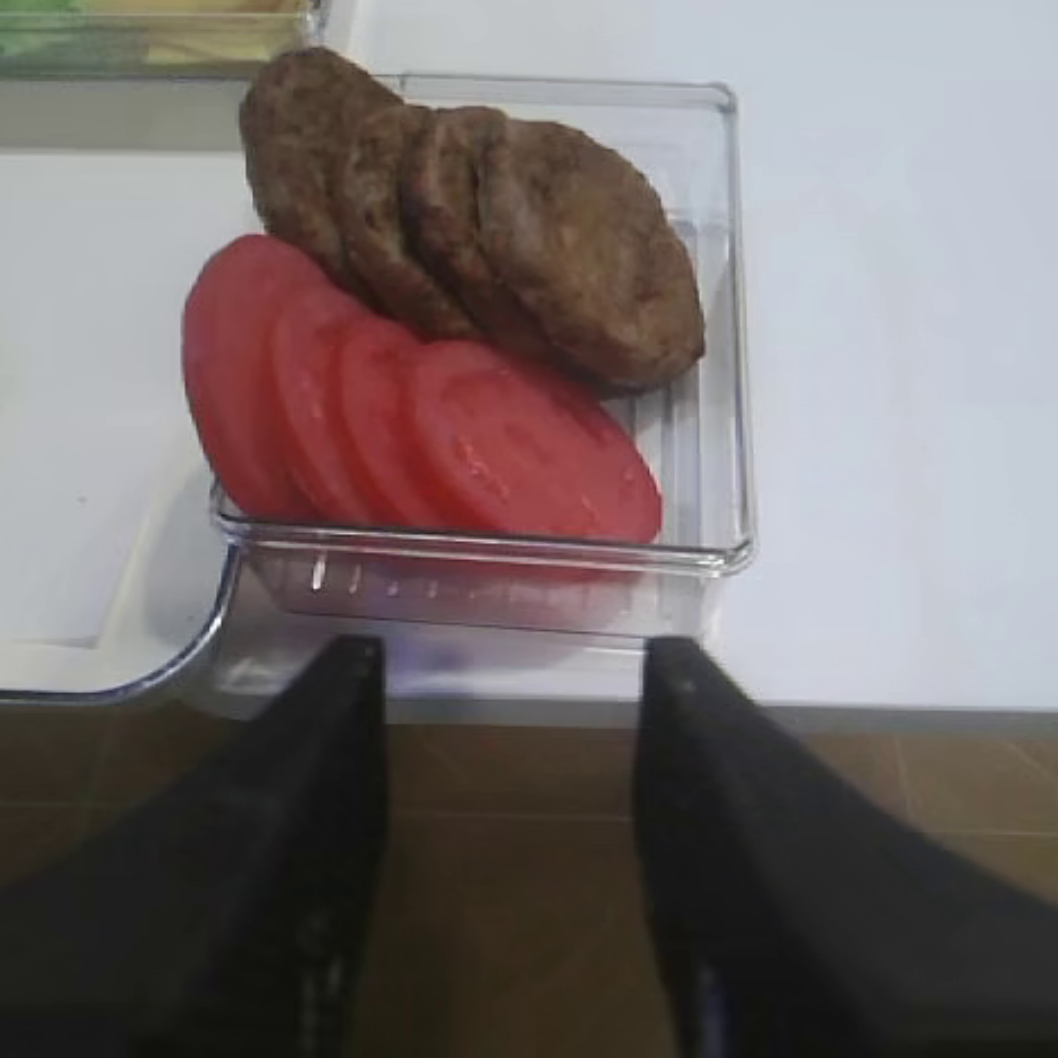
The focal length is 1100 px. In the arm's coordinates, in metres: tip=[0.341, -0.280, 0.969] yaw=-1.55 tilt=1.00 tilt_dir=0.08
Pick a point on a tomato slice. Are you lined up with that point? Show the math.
Tomato slice: at (522, 452)
Where the gripper would land, going straight down: (563, 1005)
Error right in the image ≈ -0.007 m
Error up in the image ≈ 0.132 m
Image right, in the arm's axes = (cos(yaw), sin(yaw)) = (cos(-1.55), sin(-1.55)) = (0.021, -1.000)
Image up, in the arm's axes = (-sin(yaw), cos(yaw)) = (1.000, 0.021)
Move = error right × image right + error up × image up = -0.007 × (0.021, -1.000) + 0.132 × (1.000, 0.021) = (0.132, 0.010) m
Goal = tip + move = (0.341, -0.280) + (0.132, 0.010) = (0.473, -0.270) m
Length of the move = √(0.132² + 0.010²) = 0.132 m
Lined up (within 0.02 m)? 0.132 ≥ 0.02, so no
